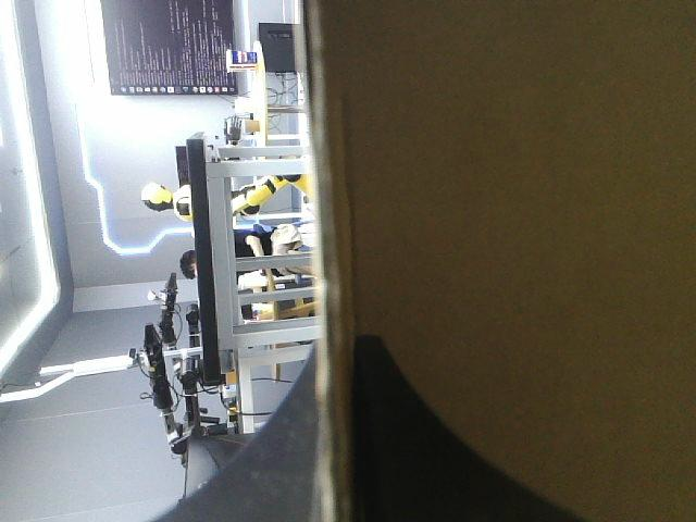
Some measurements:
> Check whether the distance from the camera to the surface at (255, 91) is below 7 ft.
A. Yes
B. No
B
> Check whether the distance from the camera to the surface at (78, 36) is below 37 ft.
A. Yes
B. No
A
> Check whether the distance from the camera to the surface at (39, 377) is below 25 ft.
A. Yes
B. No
A
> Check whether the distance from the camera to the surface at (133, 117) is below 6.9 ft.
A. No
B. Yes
A
